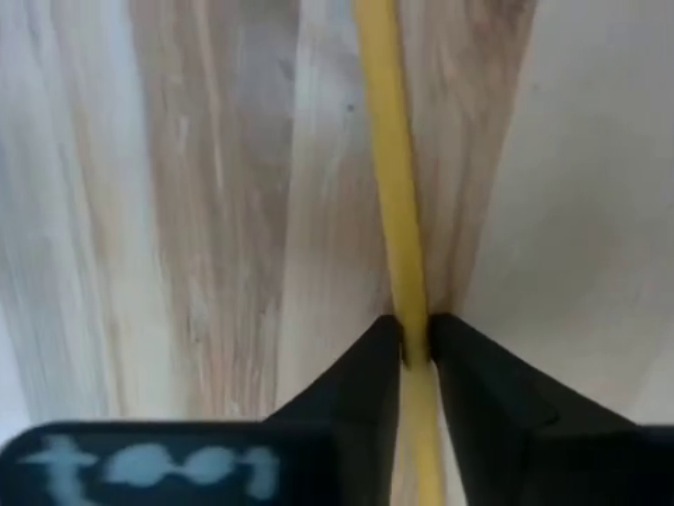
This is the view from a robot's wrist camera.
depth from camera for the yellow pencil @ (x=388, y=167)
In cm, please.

7.7 centimetres

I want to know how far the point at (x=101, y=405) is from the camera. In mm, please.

127 millimetres

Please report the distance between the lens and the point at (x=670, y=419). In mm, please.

87 millimetres

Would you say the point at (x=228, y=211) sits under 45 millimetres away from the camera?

nope

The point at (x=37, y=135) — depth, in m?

0.097 metres

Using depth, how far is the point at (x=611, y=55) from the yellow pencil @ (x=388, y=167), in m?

0.038 metres

